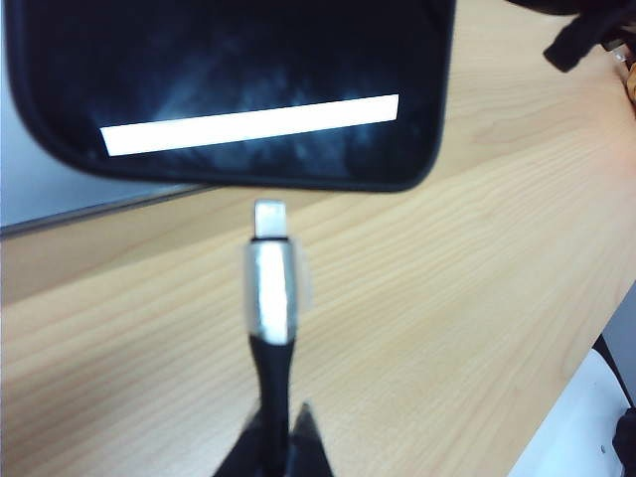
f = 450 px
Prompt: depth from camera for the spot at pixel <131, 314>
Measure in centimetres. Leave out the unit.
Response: 15.6

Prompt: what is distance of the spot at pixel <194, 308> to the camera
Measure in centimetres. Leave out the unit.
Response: 17.0

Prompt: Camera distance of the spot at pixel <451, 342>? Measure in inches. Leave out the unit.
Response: 10.2

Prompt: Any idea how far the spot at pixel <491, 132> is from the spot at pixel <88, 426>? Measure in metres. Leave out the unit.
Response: 0.344

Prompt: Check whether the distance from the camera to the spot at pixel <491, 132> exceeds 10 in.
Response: yes

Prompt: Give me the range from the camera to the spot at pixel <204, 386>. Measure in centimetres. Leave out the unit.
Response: 16.4

